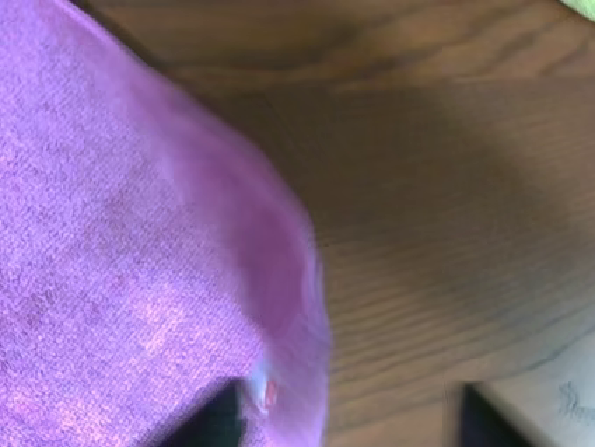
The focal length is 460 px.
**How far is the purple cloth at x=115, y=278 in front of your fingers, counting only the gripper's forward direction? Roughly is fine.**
9 cm more.

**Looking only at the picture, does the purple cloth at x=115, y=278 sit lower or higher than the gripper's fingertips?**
The purple cloth at x=115, y=278 is higher in the picture.

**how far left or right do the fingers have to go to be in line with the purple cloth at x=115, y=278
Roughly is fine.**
Something like 10 cm left.

